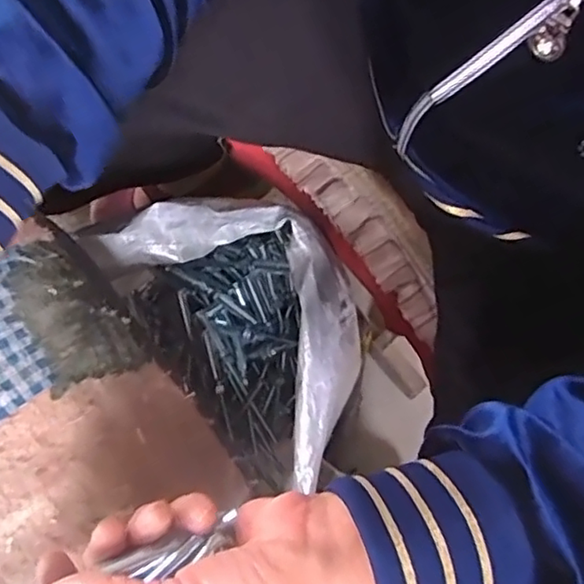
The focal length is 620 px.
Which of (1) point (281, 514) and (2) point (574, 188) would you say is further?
(2) point (574, 188)

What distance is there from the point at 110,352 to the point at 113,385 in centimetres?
2.3

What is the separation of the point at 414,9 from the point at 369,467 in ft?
2.04

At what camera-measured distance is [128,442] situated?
321 millimetres

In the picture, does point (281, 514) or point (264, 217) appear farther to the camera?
point (264, 217)

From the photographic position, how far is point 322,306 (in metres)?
0.45

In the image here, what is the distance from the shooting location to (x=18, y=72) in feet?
0.84

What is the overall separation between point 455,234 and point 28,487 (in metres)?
0.32

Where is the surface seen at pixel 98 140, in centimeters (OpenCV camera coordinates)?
(-9.1, -7.1, 29.1)

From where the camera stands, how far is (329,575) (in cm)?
22.8

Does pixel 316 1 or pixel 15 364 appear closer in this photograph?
pixel 15 364

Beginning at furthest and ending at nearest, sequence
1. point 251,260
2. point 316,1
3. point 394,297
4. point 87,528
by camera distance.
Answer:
point 251,260, point 394,297, point 316,1, point 87,528

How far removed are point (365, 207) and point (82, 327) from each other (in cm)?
27.1

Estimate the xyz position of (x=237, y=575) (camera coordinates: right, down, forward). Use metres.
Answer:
(-0.021, 0.107, 0.233)

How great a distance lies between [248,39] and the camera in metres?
0.37

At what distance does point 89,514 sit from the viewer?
300mm

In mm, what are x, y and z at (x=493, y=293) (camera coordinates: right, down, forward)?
(136, 1, 419)

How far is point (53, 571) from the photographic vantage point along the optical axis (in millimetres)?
254

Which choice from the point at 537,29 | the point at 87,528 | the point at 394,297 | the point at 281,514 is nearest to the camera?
the point at 537,29

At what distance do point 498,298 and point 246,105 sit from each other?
0.21 metres

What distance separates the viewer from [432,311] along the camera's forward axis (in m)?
0.51

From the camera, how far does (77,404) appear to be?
1.048 feet

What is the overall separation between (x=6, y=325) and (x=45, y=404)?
0.156 ft
